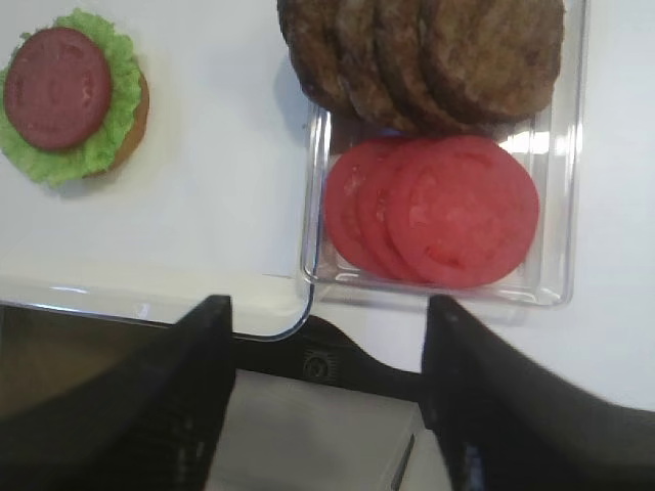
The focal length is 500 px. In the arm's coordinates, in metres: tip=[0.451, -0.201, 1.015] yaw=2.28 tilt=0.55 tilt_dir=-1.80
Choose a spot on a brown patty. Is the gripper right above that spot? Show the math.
Brown patty: pixel (305, 19)
Going straight down, the gripper lands at: (433, 304)
Offset right in the picture ~ -0.053 m
Offset up in the picture ~ 0.143 m
Picture right, in the arm's axes = (cos(yaw), sin(yaw)) = (cos(2.28), sin(2.28)) = (-0.651, 0.759)
Picture up, in the arm's axes = (-sin(yaw), cos(yaw)) = (-0.759, -0.651)
Move = offset right * picture right + offset up * picture up = -0.053 * (-0.651, 0.759) + 0.143 * (-0.759, -0.651) = (-0.074, -0.133) m
New position = tip + move = (0.451, -0.201) + (-0.074, -0.133) = (0.377, -0.334) m
Length of the move = sqrt((-0.074)**2 + (-0.133)**2) = 0.152 m
Lined up (within 0.02 m)? 0.152 >= 0.02, so no
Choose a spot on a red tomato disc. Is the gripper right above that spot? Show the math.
Red tomato disc: pixel (463, 214)
Going straight down, the gripper lands at: (433, 304)
Offset right in the picture ~ 0.018 m
Offset up in the picture ~ 0.050 m
Picture right, in the arm's axes = (cos(yaw), sin(yaw)) = (cos(2.28), sin(2.28)) = (-0.651, 0.759)
Picture up, in the arm's axes = (-sin(yaw), cos(yaw)) = (-0.759, -0.651)
Move = offset right * picture right + offset up * picture up = 0.018 * (-0.651, 0.759) + 0.050 * (-0.759, -0.651) = (-0.050, -0.019) m
New position = tip + move = (0.451, -0.201) + (-0.050, -0.019) = (0.401, -0.220) m
Length of the move = sqrt((-0.050)**2 + (-0.019)**2) = 0.053 m
Lined up (within 0.02 m)? 0.053 >= 0.02, so no
